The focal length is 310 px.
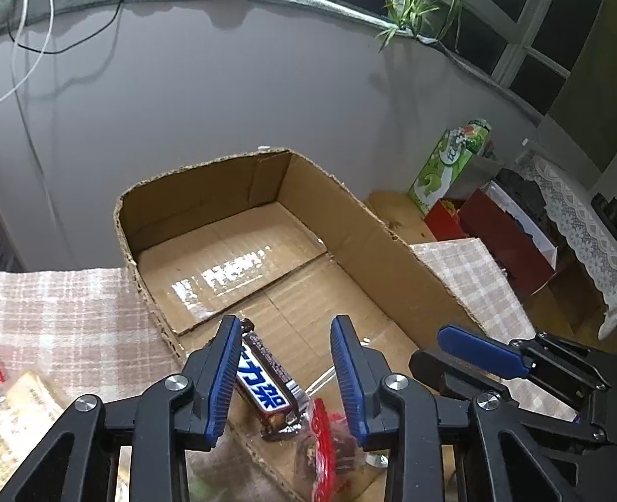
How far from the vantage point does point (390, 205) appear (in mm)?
835

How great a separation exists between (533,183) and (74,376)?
4.178 feet

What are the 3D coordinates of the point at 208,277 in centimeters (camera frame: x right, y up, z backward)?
(-7.4, -2.0, -22.0)

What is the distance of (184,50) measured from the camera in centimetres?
39.5

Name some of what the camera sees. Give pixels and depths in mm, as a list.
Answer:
- pale wall (202, 76): 444 mm
- green carton (448, 166): 754 mm

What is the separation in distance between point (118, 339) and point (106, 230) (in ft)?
1.867

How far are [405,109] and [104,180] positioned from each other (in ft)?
2.231

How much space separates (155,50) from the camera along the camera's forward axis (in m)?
0.375

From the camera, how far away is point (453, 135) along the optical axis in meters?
0.719

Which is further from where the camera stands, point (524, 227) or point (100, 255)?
point (524, 227)

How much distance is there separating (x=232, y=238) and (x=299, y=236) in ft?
0.200

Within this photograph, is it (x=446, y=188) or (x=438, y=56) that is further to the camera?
(x=446, y=188)

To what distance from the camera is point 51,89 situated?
332mm

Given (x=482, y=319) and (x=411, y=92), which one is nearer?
(x=482, y=319)

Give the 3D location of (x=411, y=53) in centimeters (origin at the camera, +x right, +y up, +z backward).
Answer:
(22.3, 40.9, -52.8)

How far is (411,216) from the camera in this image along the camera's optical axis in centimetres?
83.0

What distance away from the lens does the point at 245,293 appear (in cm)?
22.2

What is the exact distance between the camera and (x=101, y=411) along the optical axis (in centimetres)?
6.0
